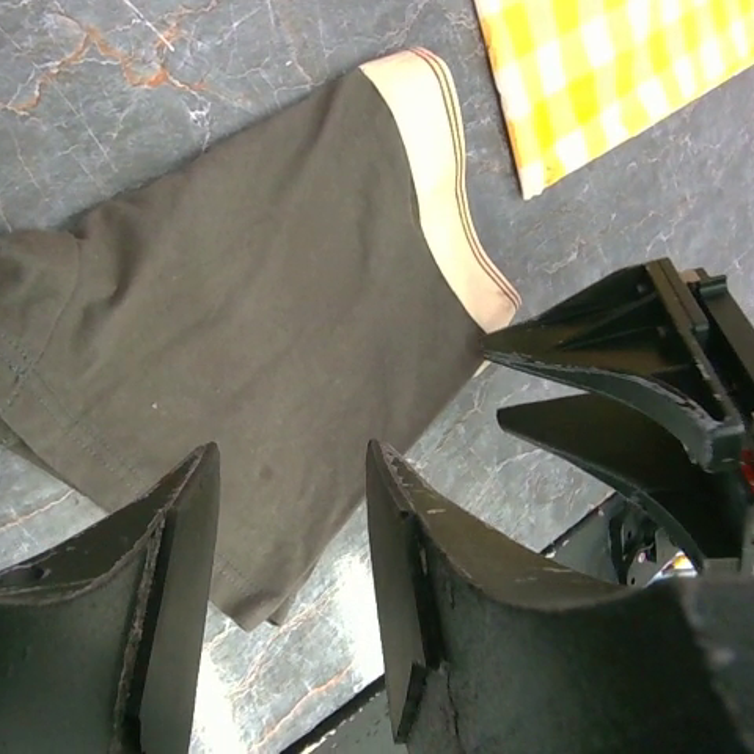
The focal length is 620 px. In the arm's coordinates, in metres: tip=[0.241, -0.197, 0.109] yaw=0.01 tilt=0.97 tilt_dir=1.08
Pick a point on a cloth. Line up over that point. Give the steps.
Cloth: pixel (283, 302)
Spot straight below the gripper: (140, 415)
Offset right in the image ≈ 0.064 m
Offset up in the image ≈ 0.043 m
Image right, in the arm's axes = (cos(yaw), sin(yaw)) = (cos(0.01), sin(0.01)) = (1.000, 0.010)
Image up, in the arm's axes = (-sin(yaw), cos(yaw)) = (-0.010, 1.000)
Move = offset right × image right + offset up × image up = 0.064 × (1.000, 0.010) + 0.043 × (-0.010, 1.000) = (0.064, 0.044) m
New position = tip + move = (0.241, -0.197) + (0.064, 0.044) = (0.305, -0.153) m
Distance to move = √(0.064² + 0.044²) = 0.078 m
Lined up already (within 0.02 m)? 0.078 ≥ 0.02, so no
